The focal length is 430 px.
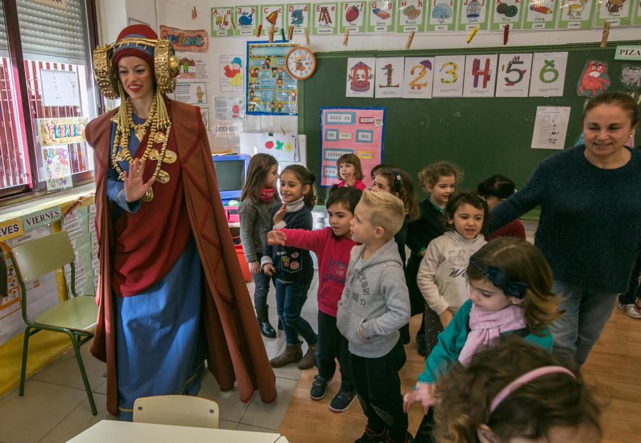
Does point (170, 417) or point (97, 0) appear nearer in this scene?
point (170, 417)

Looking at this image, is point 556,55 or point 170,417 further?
point 556,55

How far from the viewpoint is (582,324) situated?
1.91 m

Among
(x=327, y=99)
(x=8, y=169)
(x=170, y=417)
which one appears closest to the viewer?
(x=170, y=417)

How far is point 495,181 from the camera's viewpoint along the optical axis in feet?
8.41

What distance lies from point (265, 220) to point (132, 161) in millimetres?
896

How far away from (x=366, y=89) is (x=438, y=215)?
1707mm

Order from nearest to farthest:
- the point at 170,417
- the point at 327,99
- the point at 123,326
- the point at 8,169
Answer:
the point at 170,417 → the point at 123,326 → the point at 8,169 → the point at 327,99

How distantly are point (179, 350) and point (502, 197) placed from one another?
1.96 meters

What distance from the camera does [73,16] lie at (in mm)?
2938

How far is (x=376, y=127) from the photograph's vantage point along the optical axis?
3691 millimetres

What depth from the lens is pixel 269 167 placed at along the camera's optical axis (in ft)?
8.13

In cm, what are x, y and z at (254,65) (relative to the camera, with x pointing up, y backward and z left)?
(139, -387, 59)

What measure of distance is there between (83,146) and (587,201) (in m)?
3.12

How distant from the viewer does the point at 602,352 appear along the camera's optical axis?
2836mm

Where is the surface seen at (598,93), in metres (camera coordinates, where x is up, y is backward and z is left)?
(0.95, -3.20, -2.06)

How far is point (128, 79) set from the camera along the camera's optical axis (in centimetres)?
178

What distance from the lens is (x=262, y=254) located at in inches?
102

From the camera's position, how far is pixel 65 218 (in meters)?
2.72

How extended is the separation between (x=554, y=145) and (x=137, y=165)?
3079 millimetres

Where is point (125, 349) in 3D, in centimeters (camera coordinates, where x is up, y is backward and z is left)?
(-60, -201, 91)

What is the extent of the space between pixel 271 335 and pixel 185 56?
260 centimetres
